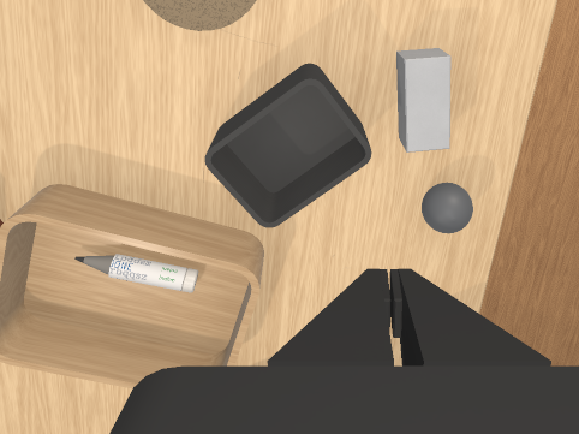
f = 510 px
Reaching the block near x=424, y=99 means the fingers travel 1.5 inches to the right, 0.1 inches up and 8.4 inches forward.
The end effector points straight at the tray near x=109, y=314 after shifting 8.4 inches to the left and 7.3 inches down.
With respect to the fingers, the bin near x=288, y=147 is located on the left.
